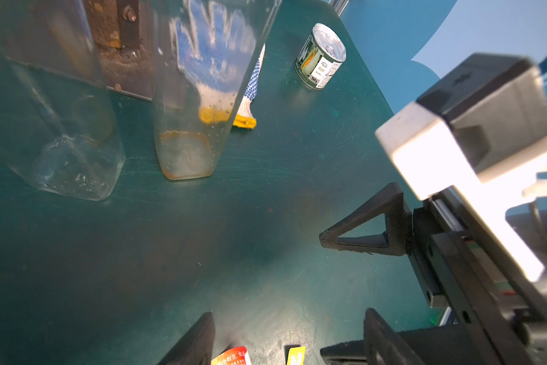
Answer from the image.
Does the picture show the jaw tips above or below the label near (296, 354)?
In the picture, the jaw tips are above the label near (296, 354).
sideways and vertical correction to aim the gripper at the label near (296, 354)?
Slide 0.8 cm to the right and 14.9 cm down.
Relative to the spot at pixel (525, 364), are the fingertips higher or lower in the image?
In the image, the fingertips appear higher than the spot at pixel (525, 364).
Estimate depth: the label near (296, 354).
21.8 cm from the camera.
